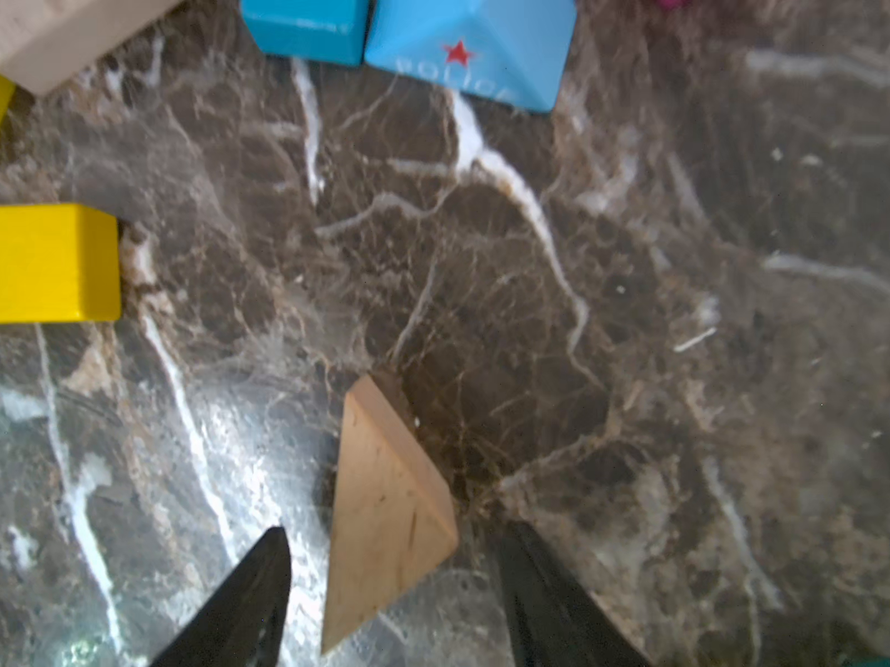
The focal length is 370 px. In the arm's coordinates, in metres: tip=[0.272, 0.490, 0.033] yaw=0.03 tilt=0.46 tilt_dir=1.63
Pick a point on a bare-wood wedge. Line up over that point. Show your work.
Bare-wood wedge: pixel (386, 491)
Going straight down, the gripper lands at: (400, 544)
Offset right in the image ≈ -0.002 m
Offset up in the image ≈ 0.018 m
Image right, in the arm's axes = (cos(yaw), sin(yaw)) = (cos(0.03), sin(0.03)) = (1.000, 0.030)
Image up, in the arm's axes = (-sin(yaw), cos(yaw)) = (-0.030, 1.000)
Move = offset right × image right + offset up × image up = -0.002 × (1.000, 0.030) + 0.018 × (-0.030, 1.000) = (-0.003, 0.018) m
New position = tip + move = (0.272, 0.490) + (-0.003, 0.018) = (0.269, 0.508) m
Length of the move = √((-0.003)² + 0.018²) = 0.018 m
Already lined up (within 0.02 m)? 0.018 < 0.02, so yes
